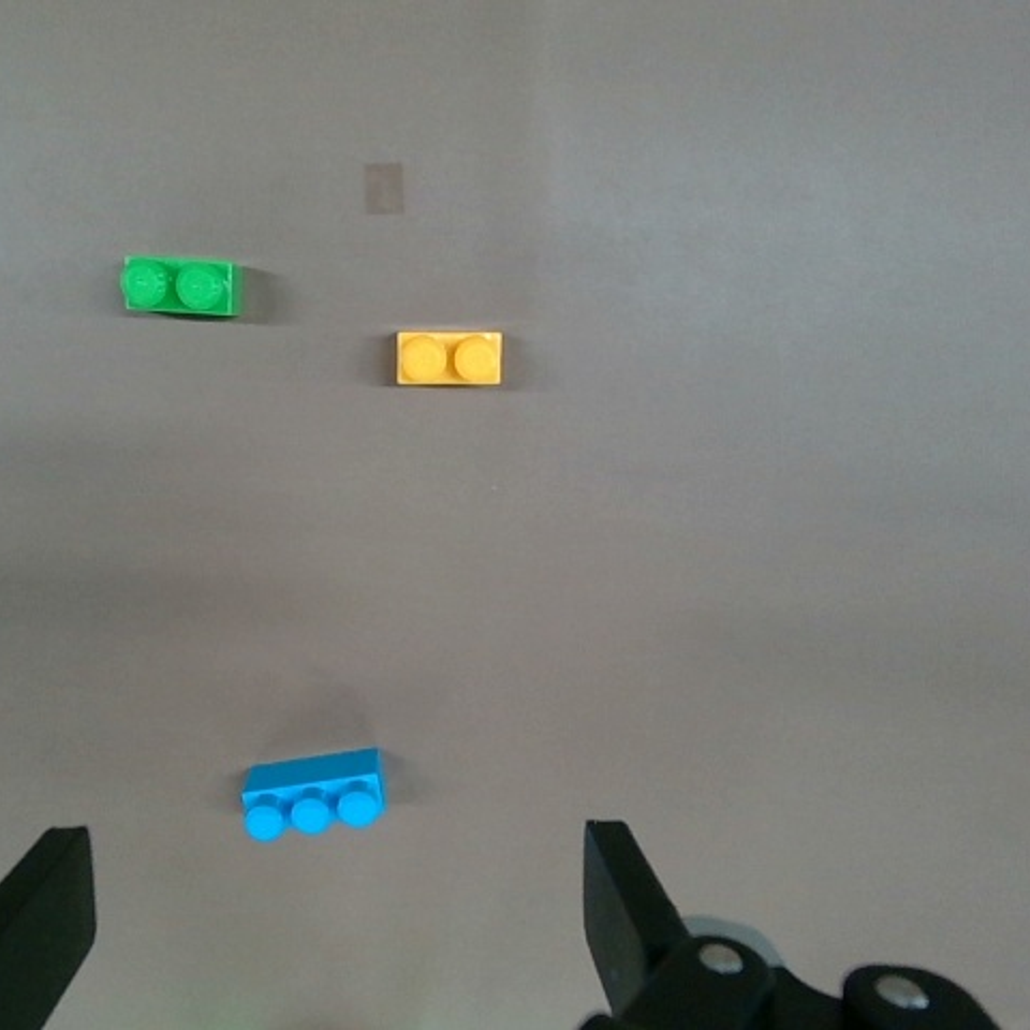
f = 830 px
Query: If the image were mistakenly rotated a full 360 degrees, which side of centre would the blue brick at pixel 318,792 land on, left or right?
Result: Left
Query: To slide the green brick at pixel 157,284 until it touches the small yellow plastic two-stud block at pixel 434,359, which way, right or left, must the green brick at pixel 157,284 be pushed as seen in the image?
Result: Right
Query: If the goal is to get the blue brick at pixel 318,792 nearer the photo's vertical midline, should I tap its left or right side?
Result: Left
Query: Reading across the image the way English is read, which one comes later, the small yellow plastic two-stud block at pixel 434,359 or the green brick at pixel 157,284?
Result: The small yellow plastic two-stud block
